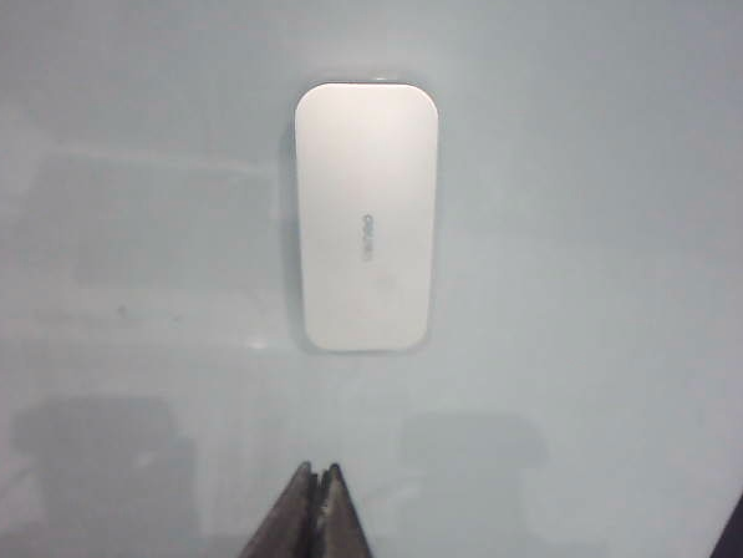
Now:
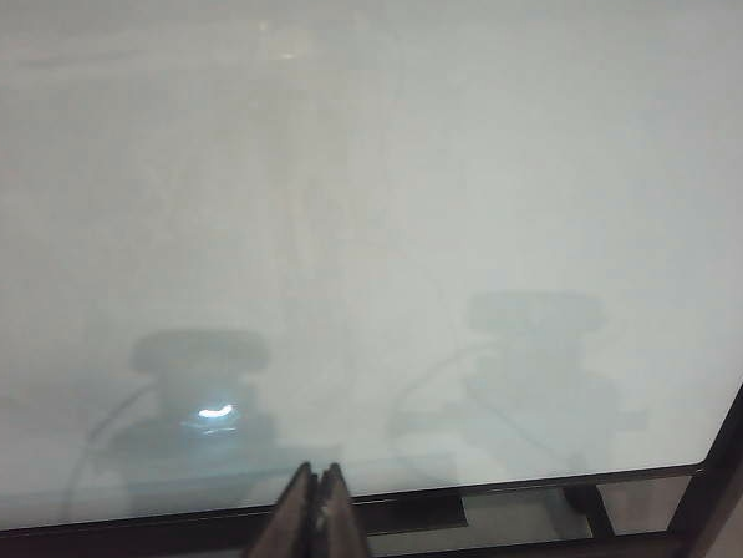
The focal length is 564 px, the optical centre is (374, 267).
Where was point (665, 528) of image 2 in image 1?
out of view
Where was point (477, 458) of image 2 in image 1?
out of view
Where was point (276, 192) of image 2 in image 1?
out of view
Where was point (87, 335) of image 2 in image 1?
out of view
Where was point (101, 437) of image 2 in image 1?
out of view
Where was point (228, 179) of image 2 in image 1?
out of view
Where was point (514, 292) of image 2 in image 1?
out of view
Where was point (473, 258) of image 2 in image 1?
out of view
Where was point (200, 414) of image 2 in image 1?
out of view
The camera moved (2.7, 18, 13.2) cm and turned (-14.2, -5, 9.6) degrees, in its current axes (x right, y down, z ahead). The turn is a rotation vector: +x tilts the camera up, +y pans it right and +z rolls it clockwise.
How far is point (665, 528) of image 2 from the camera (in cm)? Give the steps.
Match in image 1: out of view, so can't triangulate
Estimated depth ≈ 64.0 cm
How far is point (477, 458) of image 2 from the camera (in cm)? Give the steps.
Match in image 1: out of view, so can't triangulate
Estimated depth ≈ 47.5 cm
